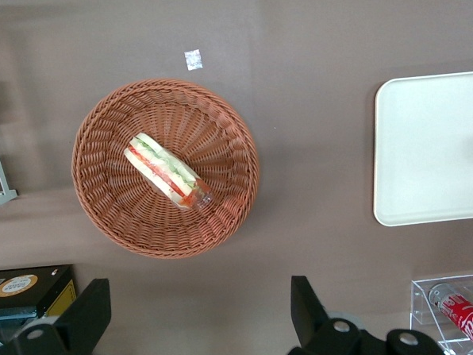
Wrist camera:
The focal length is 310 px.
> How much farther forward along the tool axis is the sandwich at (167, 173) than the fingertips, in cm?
about 27.9 centimetres
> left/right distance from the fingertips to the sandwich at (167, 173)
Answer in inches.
left by 2.5 inches
